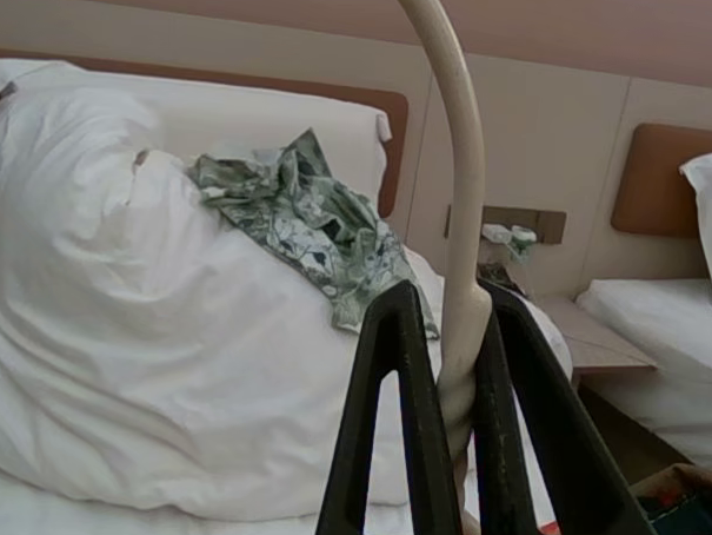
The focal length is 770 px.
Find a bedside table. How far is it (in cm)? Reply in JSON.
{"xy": [599, 344], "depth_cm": 184.2}
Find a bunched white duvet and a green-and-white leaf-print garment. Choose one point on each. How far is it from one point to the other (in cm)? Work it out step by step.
Bunched white duvet: at (70, 332), depth ~ 91.6 cm
Green-and-white leaf-print garment: at (312, 219), depth ~ 100.6 cm
Offset in the image plane ~ 32.0 cm
Depth offset = 100.6 - 91.6 = 9.0 cm
Distance = sqrt(offset in the image plane**2 + depth offset**2) = sqrt(32.0**2 + 9.0**2) = 33.2 cm
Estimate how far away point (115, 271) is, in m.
0.89
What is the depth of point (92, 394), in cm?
90.6
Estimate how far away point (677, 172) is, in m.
2.07
